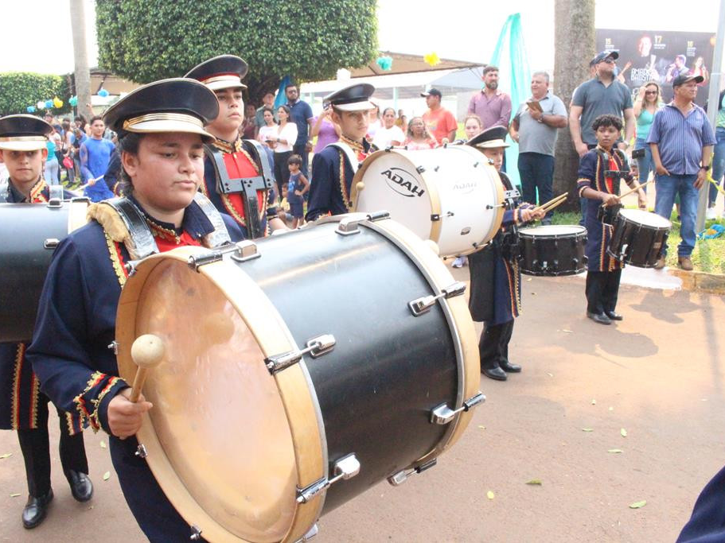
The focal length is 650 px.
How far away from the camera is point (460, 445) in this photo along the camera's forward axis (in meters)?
3.87

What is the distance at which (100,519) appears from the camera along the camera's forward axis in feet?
10.9

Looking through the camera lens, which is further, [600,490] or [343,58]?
[343,58]

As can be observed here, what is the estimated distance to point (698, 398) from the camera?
14.2ft

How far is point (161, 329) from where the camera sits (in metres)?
1.86

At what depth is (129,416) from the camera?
69.2 inches

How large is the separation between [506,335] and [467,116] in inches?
150

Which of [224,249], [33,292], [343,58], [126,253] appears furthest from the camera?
[343,58]

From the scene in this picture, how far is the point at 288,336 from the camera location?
1.51 meters

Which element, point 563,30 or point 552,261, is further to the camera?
point 563,30

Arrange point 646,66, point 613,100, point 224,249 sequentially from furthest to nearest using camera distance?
point 646,66 → point 613,100 → point 224,249

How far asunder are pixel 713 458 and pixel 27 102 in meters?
33.7

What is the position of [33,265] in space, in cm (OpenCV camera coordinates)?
(-140, -3, 277)

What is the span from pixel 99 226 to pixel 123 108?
37 centimetres

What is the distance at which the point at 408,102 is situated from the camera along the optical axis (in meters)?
33.7

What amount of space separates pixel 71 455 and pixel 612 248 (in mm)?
4347

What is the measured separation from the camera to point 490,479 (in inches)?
138

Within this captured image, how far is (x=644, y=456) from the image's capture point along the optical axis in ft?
12.0

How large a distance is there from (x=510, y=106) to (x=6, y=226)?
25.1ft

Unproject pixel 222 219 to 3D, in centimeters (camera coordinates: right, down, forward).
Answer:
(-50, -19, 234)

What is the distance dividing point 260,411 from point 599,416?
3118mm

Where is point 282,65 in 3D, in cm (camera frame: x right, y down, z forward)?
(-175, -454, 1439)

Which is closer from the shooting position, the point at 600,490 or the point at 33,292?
the point at 33,292
